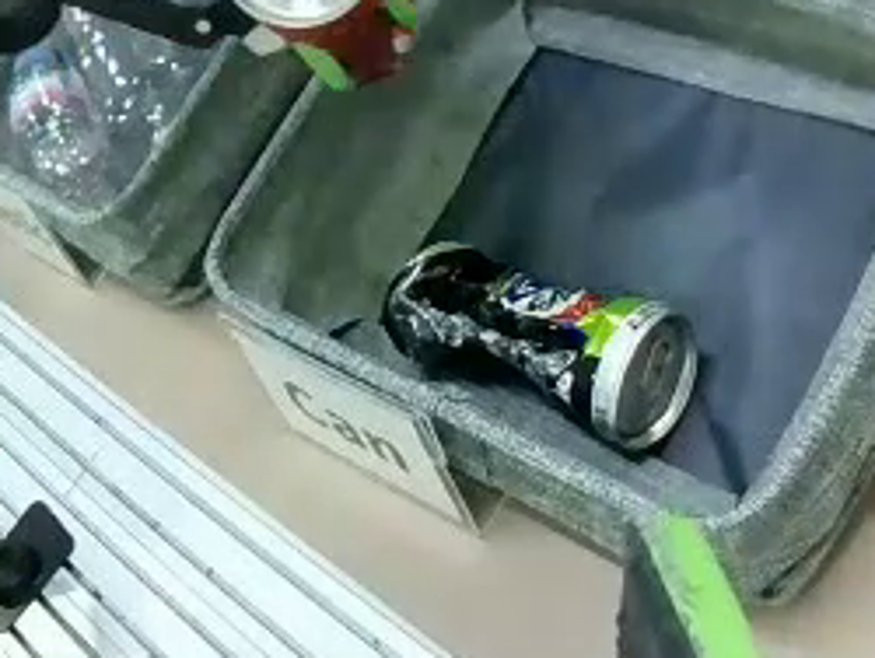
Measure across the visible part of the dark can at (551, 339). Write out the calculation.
Physical size ≈ 12.9 cm
Endpoints: (397, 277), (689, 395)
Size in pixels = sqrt((689 - 397)^2 + (395 - 277)^2) = 315 px
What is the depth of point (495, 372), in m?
0.514
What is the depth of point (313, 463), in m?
0.577
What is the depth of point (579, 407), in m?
0.465
